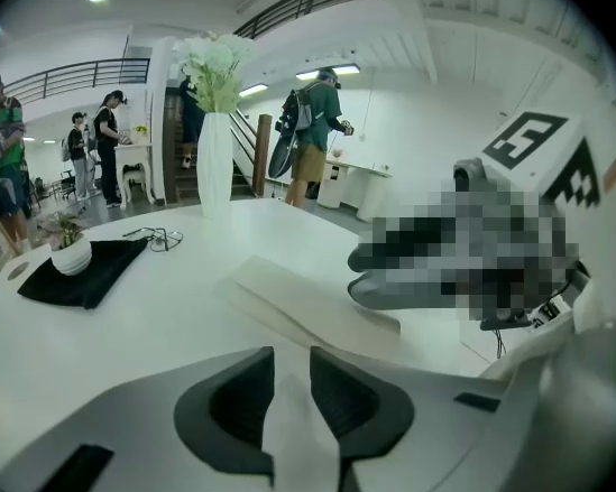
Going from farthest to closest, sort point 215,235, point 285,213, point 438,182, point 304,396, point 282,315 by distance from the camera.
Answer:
point 438,182 > point 285,213 > point 215,235 > point 282,315 > point 304,396

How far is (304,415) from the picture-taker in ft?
0.29

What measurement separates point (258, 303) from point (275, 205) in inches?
15.58

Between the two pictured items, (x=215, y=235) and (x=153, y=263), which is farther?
(x=215, y=235)

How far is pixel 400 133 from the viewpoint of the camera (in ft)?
7.18

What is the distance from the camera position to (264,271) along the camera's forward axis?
0.733 ft

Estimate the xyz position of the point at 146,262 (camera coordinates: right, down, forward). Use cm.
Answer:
(-22.2, 1.8, 17.5)

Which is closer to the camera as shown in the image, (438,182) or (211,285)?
(211,285)

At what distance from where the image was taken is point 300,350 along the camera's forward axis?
0.14 meters

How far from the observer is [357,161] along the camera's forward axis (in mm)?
2662

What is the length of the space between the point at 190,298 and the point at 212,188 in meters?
0.24

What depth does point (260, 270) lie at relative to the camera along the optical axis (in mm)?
223

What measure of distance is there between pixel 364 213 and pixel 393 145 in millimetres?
1149

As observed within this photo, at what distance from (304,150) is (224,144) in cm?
148.9

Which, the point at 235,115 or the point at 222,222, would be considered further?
the point at 235,115

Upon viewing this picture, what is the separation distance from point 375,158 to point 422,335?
114.30 inches

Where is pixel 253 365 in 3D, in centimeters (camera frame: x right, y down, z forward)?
(-2.8, 6.4, 7.4)

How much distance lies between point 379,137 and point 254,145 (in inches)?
77.64

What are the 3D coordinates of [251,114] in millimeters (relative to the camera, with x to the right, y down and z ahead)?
(-1231, -3131, 3388)

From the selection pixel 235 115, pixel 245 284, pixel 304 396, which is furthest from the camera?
pixel 235 115

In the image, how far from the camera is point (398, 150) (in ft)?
7.43

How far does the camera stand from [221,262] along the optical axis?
218 mm

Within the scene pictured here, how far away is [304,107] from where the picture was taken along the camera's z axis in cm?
138.4
